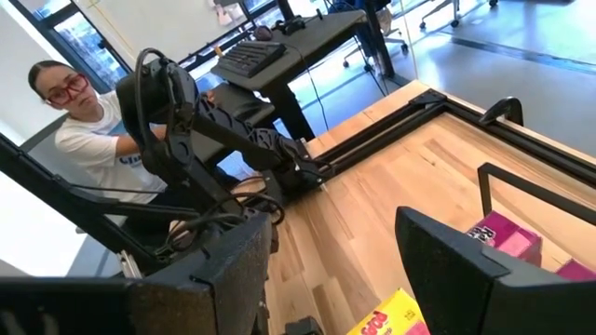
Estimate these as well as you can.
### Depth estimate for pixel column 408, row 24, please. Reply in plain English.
About 3.26 meters from the camera.

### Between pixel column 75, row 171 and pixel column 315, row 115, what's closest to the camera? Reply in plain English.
Looks like pixel column 75, row 171.

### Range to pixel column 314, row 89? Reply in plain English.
About 3.06 meters from the camera.

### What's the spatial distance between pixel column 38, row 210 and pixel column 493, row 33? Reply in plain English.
I'd say 4.23 meters.

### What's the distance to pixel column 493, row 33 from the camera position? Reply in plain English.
It's roughly 2.57 meters from the lens.

